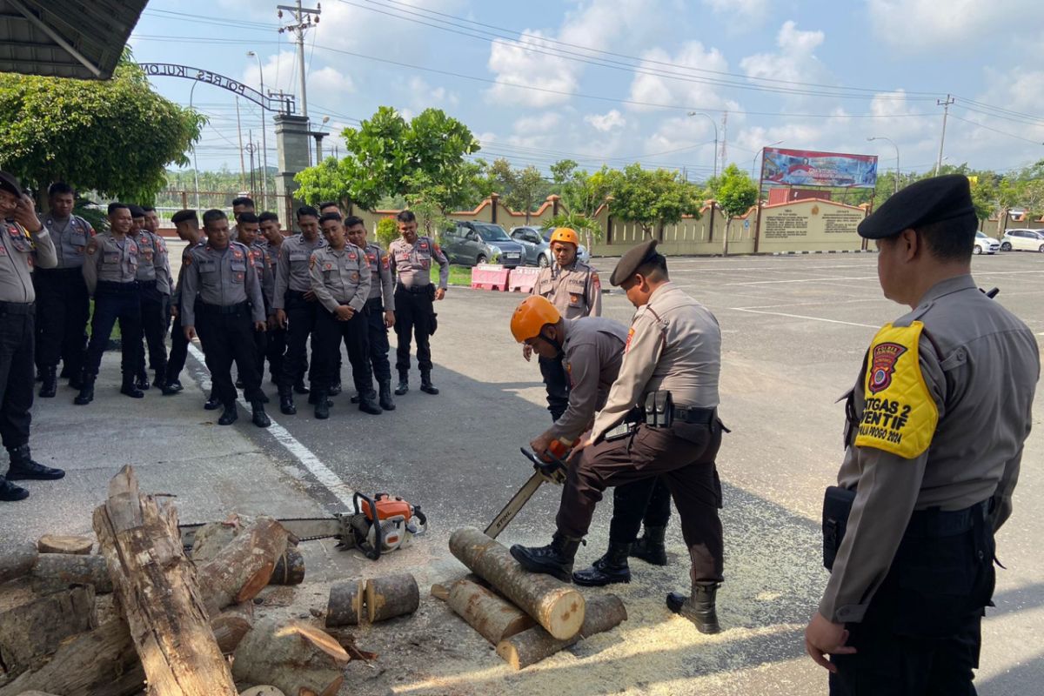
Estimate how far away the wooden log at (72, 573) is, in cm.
325.2
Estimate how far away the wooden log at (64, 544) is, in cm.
344.5
